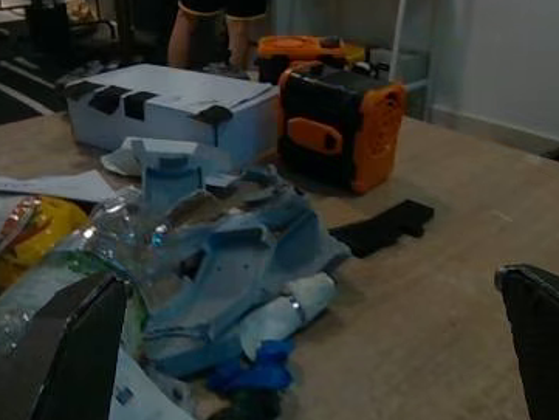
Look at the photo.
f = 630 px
### Determine whether the pale blue plastic scraps @ (233, 265) or the surface at (245, 188) is closer to the camera.
the pale blue plastic scraps @ (233, 265)

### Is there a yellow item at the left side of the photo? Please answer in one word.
Yes

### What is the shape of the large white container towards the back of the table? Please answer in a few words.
A rectangular box

### What is the direct line distance between the surface at (394, 304) and the pale blue plastic scraps @ (233, 265)?
0.09 m

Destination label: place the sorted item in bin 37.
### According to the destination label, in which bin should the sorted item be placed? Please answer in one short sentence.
The sorted item should be placed in bin 37.

### What's the camera's distance to the surface at (394, 304)?
0.35 m

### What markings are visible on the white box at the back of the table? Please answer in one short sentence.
The white box has several black patches along its upper edge.

### Can you tell how far the surface at (169, 307) is from the camera?
0.33 m

